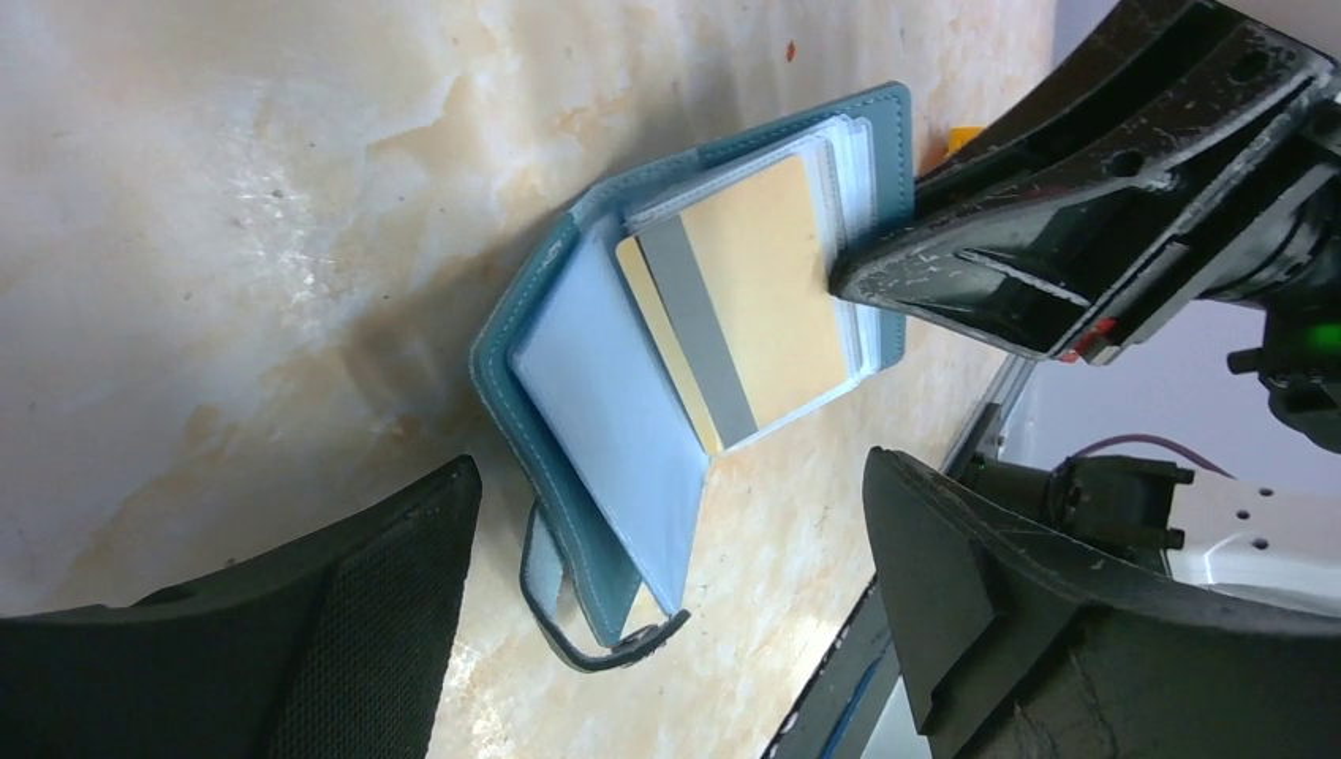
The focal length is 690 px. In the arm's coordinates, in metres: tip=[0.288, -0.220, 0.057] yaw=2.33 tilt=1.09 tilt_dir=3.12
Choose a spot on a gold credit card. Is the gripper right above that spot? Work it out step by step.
Gold credit card: at (767, 294)
Where the gripper would land: (608, 450)
Offset right in the image ≈ 0.058 m
Offset up in the image ≈ 0.033 m
Image right, in the arm's axes = (cos(yaw), sin(yaw)) = (cos(2.33), sin(2.33)) = (-0.688, 0.725)
Image up, in the arm's axes = (-sin(yaw), cos(yaw)) = (-0.725, -0.688)
Move = offset right × image right + offset up × image up = 0.058 × (-0.688, 0.725) + 0.033 × (-0.725, -0.688) = (-0.064, 0.019) m
New position = tip + move = (0.288, -0.220) + (-0.064, 0.019) = (0.224, -0.201) m
Distance to move = √((-0.064)² + 0.019²) = 0.067 m
Lined up (within 0.02 m)? 0.067 ≥ 0.02, so no
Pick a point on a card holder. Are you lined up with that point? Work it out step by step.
Card holder: at (547, 370)
Where the gripper would land: (608, 450)
Offset right in the image ≈ -0.020 m
Offset up in the image ≈ 0.021 m
Image right, in the arm's axes = (cos(yaw), sin(yaw)) = (cos(2.33), sin(2.33)) = (-0.688, 0.725)
Image up, in the arm's axes = (-sin(yaw), cos(yaw)) = (-0.725, -0.688)
Move = offset right × image right + offset up × image up = -0.020 × (-0.688, 0.725) + 0.021 × (-0.725, -0.688) = (-0.001, -0.029) m
New position = tip + move = (0.288, -0.220) + (-0.001, -0.029) = (0.287, -0.249) m
Distance to move = √((-0.001)² + (-0.029)²) = 0.029 m
Lined up (within 0.02 m)? 0.029 ≥ 0.02, so no
